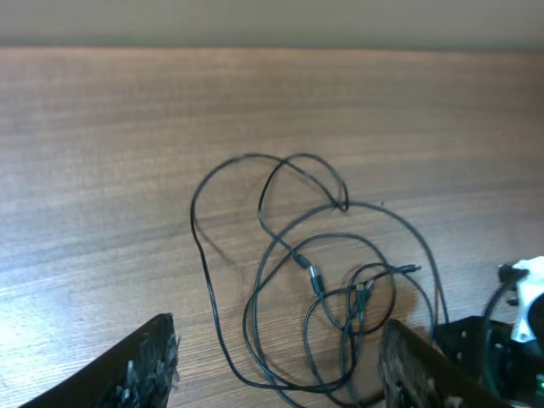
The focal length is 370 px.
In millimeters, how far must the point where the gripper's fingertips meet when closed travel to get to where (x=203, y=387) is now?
301

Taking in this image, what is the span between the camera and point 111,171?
396 millimetres

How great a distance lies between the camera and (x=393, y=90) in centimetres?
51.7

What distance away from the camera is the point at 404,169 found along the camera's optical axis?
48.0 cm

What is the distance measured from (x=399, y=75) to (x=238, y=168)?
286 mm

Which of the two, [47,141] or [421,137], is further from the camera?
[421,137]

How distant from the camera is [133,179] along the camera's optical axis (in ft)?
1.31

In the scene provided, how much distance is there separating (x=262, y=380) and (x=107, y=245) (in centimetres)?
20.6

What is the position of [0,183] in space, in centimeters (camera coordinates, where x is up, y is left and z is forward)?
(2.1, 26.9, 36.9)

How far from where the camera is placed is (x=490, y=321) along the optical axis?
1.045ft

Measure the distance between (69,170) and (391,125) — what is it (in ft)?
1.30

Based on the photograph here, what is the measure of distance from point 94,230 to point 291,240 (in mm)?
206

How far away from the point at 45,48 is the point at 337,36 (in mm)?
363

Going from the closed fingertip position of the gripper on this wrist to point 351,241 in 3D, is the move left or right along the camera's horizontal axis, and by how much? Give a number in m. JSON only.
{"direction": "right", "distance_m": 0.093}

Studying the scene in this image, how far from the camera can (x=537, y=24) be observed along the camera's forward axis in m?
0.56

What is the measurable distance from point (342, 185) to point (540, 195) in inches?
12.20

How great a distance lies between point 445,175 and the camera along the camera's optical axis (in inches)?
19.36

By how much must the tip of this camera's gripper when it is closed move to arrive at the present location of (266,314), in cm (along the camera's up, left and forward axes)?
(-8.2, 0.7, 29.0)

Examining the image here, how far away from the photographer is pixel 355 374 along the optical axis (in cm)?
38.6

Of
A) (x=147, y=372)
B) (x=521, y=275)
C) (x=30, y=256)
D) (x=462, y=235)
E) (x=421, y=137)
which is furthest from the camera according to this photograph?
(x=421, y=137)

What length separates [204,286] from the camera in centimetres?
38.1

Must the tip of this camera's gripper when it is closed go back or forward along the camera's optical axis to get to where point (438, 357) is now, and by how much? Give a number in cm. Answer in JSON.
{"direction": "back", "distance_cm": 2.5}

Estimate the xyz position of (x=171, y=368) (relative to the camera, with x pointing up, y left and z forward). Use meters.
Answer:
(-0.042, 0.025, 0.093)

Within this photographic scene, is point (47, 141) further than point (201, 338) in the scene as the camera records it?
Yes

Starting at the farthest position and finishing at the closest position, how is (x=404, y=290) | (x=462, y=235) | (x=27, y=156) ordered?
(x=462, y=235), (x=404, y=290), (x=27, y=156)

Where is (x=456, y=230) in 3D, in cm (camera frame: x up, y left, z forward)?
(-3.5, -23.9, 46.8)

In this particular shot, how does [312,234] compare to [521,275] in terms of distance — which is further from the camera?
[312,234]
